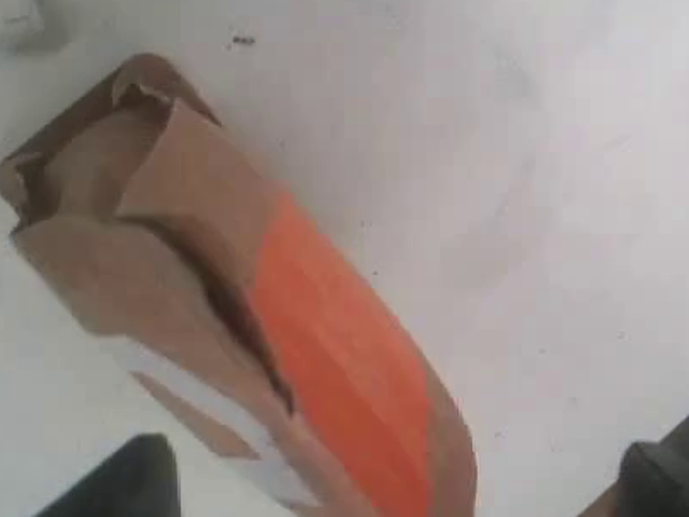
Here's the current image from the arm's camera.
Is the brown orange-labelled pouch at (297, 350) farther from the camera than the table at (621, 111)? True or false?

False.

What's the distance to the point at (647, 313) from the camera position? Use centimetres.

Roughly 37.6 centimetres.

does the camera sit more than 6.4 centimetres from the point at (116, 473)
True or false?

True.

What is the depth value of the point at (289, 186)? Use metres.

Roughly 0.300 metres.

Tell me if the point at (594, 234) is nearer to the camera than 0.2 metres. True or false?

False.

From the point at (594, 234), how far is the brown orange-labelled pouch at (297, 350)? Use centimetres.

Roughly 23.9 centimetres.

